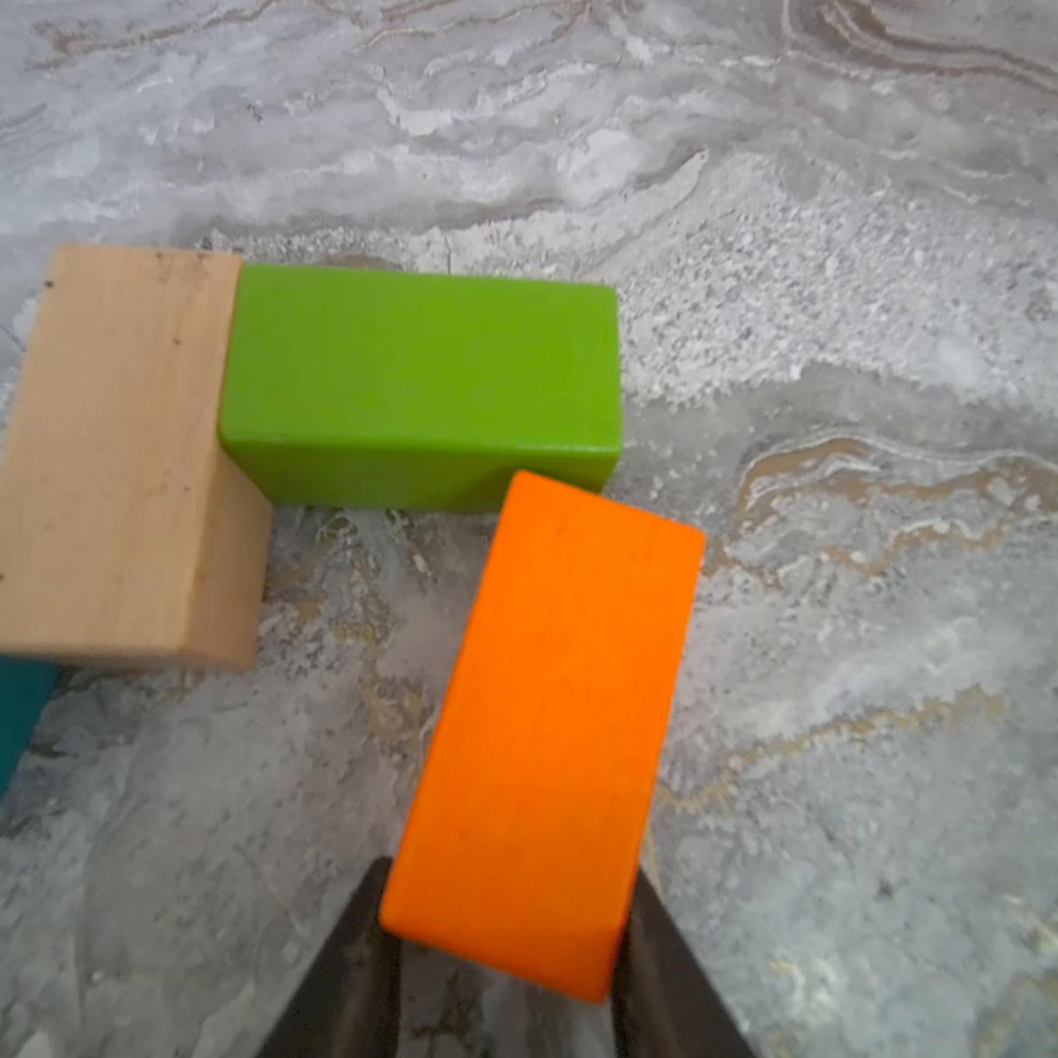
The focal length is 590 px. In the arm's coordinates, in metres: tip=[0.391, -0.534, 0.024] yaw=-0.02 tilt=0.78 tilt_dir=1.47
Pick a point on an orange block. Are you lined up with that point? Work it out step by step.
Orange block: at (549, 733)
Where the gripper would land if lowered vertically: (502, 876)
Error right in the picture ~ 0.004 m
Error up in the picture ~ 0.020 m
Picture right, in the arm's axes = (cos(yaw), sin(yaw)) = (cos(-0.02), sin(-0.02)) = (1.000, -0.020)
Picture up, in the arm's axes = (-sin(yaw), cos(yaw)) = (0.020, 1.000)
Move = error right * picture right + error up * picture up = 0.004 * (1.000, -0.020) + 0.020 * (0.020, 1.000) = (0.004, 0.020) m
New position = tip + move = (0.391, -0.534) + (0.004, 0.020) = (0.395, -0.514) m
Distance to move = sqrt(0.004**2 + 0.020**2) = 0.02040 m
Lined up (within 0.02 m)? 0.02040 >= 0.02, so no
